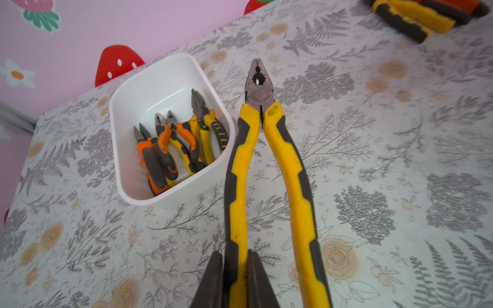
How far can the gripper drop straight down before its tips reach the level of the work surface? 0.122 m.
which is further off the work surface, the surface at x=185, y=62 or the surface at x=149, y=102 The surface at x=185, y=62.
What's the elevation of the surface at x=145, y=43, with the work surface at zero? 0.037 m.
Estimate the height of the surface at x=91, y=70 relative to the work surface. 0.039 m.
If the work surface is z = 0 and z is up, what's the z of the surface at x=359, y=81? 0.000 m.
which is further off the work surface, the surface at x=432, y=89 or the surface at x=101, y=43 The surface at x=101, y=43.
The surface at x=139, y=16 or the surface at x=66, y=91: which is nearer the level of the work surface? The surface at x=66, y=91.
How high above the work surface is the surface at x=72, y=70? 0.055 m.
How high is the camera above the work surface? 0.227 m.
